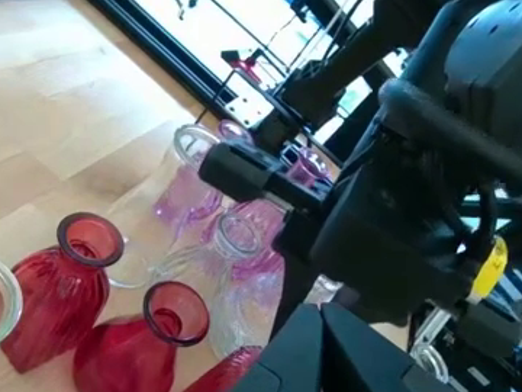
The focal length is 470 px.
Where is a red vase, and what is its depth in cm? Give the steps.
Pixel: (60, 273)
Endpoints: (26, 259), (92, 324)
Size in pixels = √((92 - 26)² + (324 - 259)²) = 93 px
Actual size ≈ 5.7 cm
Distance = focal length · actual size / size in pixels = 470 · 5.7 / 93 = 28.8 cm
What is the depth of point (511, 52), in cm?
14.4
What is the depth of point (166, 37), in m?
0.750
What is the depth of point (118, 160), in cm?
53.9
